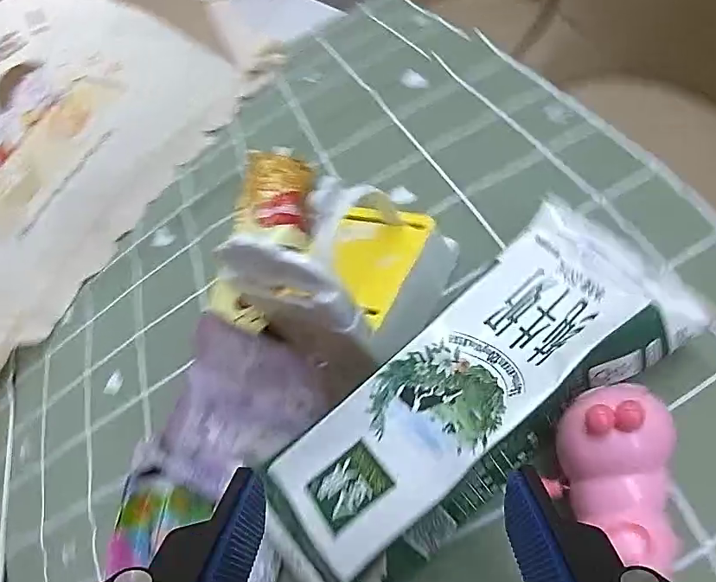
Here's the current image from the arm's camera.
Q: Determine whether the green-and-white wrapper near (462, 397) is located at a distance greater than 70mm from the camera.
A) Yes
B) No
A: A) Yes
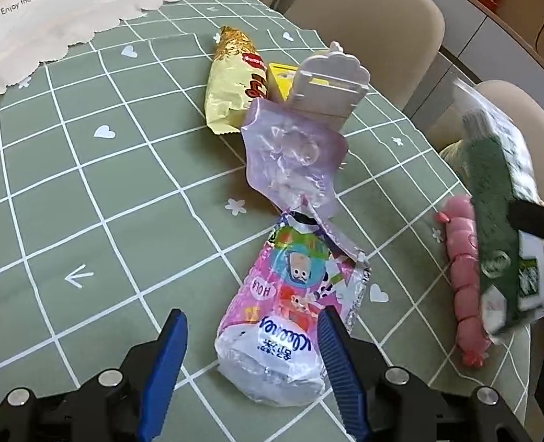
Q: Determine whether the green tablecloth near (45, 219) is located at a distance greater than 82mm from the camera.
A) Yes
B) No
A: A) Yes
